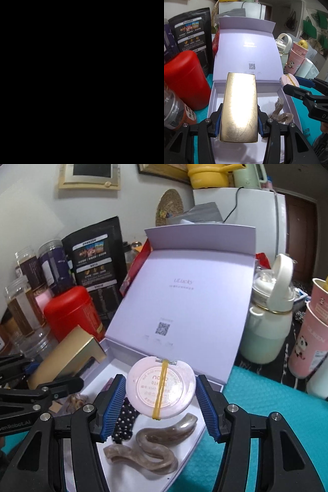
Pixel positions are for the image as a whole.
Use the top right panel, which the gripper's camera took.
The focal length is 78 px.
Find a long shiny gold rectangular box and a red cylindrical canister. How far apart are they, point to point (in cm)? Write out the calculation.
Long shiny gold rectangular box: at (240, 107), depth ~ 9.4 cm
Red cylindrical canister: at (185, 80), depth ~ 13.1 cm
Difference in the image plane ~ 11.4 cm
Depth difference = 13.1 - 9.4 = 3.7 cm
Distance = sqrt(difference in the image plane**2 + depth difference**2) = sqrt(11.4**2 + 3.7**2) = 12.0 cm
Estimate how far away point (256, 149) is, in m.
0.143
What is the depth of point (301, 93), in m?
0.091
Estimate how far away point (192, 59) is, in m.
0.134
